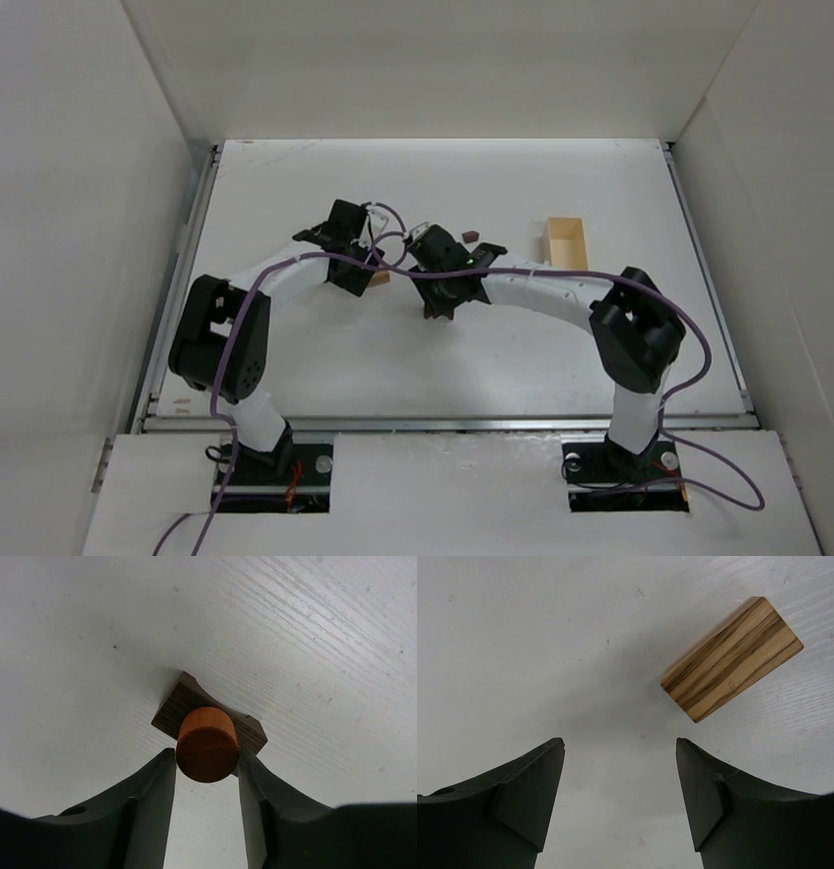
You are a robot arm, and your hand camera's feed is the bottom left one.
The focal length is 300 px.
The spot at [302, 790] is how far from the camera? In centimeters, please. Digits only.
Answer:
21
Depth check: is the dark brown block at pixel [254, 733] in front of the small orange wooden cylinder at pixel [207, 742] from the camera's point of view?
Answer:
no
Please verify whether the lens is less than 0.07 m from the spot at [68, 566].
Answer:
no
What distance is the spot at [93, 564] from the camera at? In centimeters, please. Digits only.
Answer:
16
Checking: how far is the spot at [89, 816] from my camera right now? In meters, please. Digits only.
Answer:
0.07
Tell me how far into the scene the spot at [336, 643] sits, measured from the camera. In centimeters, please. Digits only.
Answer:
17
